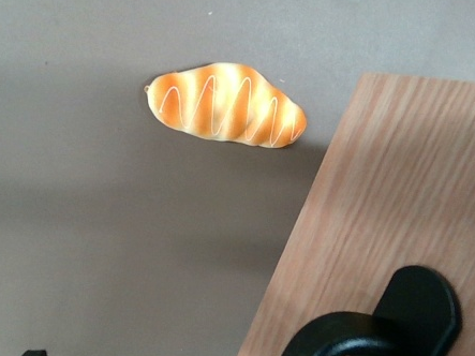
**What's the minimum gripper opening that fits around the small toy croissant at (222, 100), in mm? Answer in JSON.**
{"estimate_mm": 60}

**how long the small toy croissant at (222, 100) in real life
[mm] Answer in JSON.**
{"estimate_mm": 131}

